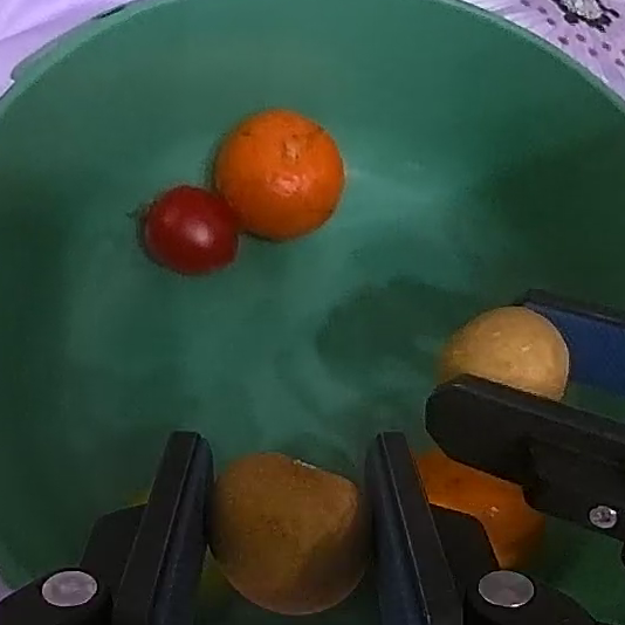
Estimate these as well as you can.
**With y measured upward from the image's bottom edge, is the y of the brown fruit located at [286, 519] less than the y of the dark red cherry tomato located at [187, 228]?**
yes

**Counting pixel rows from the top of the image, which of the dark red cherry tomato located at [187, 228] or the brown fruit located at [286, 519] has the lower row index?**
the dark red cherry tomato

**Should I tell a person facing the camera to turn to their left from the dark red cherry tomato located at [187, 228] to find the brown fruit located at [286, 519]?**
yes

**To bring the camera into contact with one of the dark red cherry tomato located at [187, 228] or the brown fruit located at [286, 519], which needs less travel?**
the brown fruit

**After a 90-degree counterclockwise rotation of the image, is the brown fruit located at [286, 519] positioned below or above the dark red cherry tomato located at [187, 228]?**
above

